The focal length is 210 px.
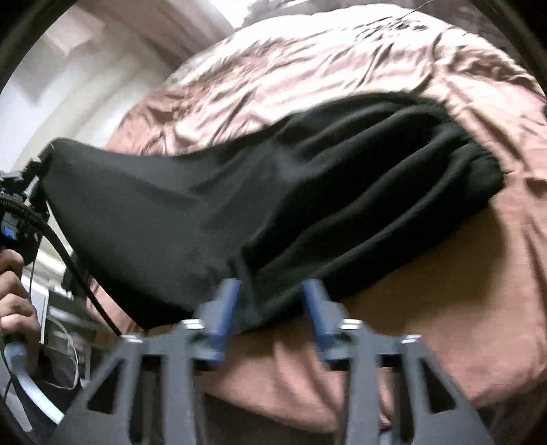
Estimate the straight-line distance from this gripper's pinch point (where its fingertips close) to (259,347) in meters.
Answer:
0.082

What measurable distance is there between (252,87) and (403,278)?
520 millimetres

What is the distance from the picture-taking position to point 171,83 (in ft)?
2.805

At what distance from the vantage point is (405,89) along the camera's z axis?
0.246 metres

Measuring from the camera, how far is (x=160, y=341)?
6.6 centimetres

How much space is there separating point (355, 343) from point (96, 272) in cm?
21.3

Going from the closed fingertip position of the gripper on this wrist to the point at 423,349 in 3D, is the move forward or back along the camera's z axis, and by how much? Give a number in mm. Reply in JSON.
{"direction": "back", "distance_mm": 73}

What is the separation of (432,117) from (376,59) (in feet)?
1.018

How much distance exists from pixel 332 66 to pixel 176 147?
430 millimetres

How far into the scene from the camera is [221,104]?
1.650 feet

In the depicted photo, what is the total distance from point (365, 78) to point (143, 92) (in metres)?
1.398

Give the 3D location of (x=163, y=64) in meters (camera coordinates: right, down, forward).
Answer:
(-0.819, -1.268, 1.142)

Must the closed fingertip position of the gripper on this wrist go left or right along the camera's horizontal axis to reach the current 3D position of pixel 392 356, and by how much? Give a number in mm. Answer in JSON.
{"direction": "right", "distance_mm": 41}

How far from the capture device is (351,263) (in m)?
0.135

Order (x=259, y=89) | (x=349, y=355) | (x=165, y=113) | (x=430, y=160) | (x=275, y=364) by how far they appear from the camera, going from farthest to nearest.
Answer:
(x=165, y=113)
(x=259, y=89)
(x=275, y=364)
(x=430, y=160)
(x=349, y=355)

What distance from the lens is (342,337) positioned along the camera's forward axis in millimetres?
70

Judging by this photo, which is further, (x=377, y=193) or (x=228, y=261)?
(x=228, y=261)

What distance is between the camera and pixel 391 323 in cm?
13.7

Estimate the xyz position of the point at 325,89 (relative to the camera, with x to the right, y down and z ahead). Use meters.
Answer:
(0.099, -0.262, 0.331)

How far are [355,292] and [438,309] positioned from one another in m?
0.072

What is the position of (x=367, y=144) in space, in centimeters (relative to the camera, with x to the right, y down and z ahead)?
(7.3, -6.6, 14.6)

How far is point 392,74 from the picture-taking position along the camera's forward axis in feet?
0.893

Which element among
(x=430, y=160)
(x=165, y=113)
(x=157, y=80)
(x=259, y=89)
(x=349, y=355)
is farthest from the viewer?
(x=157, y=80)

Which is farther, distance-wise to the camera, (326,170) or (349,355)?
(326,170)

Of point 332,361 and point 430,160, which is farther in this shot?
point 430,160

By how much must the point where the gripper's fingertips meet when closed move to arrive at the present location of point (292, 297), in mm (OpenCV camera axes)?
(14, 11, 25)

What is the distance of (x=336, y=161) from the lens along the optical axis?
152 mm
